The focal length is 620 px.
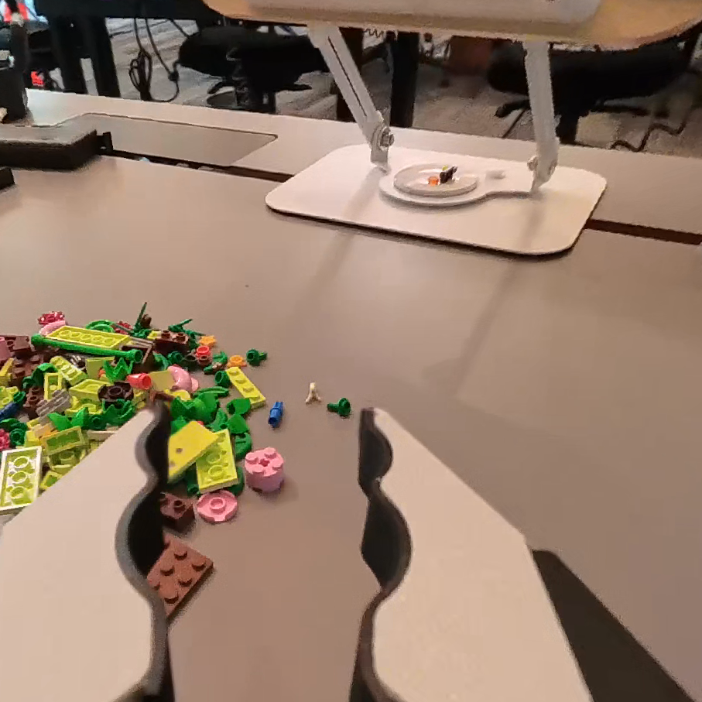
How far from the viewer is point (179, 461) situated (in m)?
0.241

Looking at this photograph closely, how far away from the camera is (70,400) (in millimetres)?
263

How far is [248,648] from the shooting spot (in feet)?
0.607

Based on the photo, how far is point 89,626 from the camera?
69 millimetres

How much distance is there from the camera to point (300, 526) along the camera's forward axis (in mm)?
231

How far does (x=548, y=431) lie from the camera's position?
28.6cm
